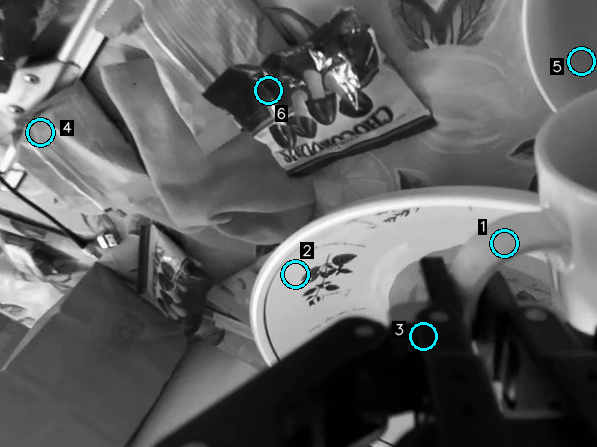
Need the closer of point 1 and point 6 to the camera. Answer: point 1
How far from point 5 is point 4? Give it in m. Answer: 0.344 meters
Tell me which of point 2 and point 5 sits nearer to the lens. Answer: point 5
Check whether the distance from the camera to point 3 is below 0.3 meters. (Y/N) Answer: Y
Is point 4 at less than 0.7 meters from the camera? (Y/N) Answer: Y
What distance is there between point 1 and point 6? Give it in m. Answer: 0.195 meters
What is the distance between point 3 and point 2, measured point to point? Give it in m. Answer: 0.264 meters
